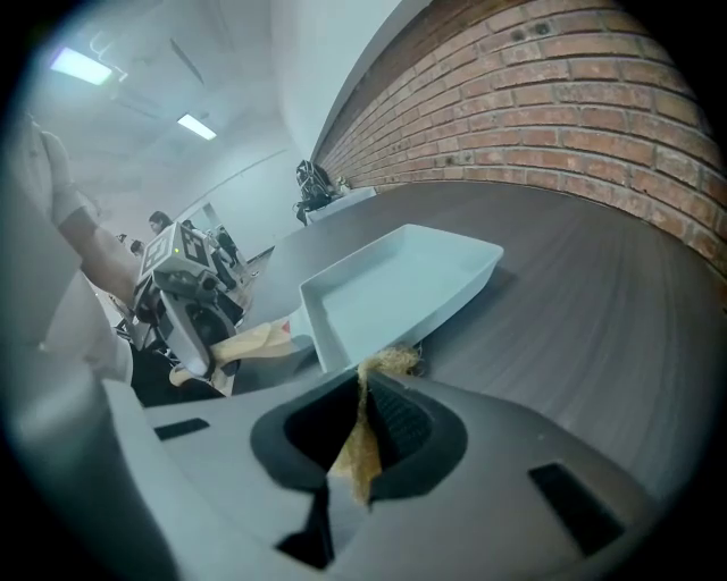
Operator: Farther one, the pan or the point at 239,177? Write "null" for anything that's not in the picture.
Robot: the point at 239,177
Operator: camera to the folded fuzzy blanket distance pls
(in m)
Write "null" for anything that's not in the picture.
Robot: null
